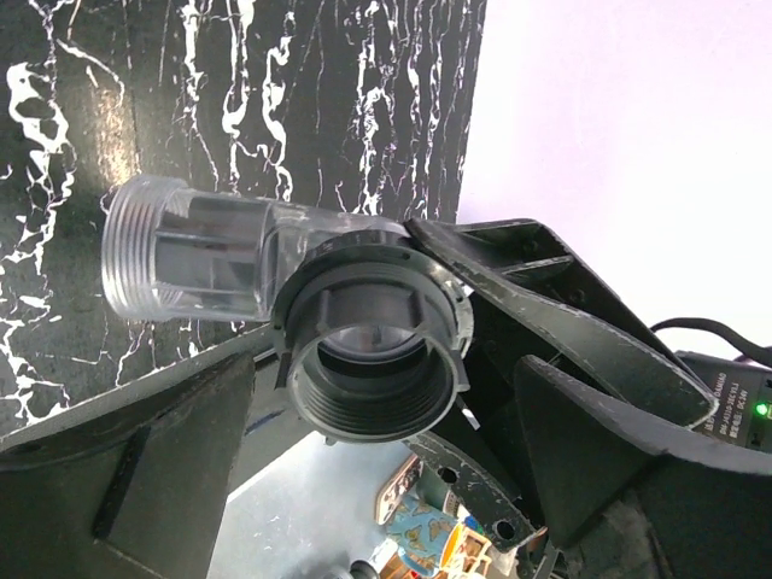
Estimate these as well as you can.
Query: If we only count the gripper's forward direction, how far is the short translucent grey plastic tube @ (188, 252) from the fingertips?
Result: around 1.3 inches
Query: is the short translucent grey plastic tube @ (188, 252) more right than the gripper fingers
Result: no
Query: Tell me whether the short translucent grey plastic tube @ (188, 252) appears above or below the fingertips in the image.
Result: above
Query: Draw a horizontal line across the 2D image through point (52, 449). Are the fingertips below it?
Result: no
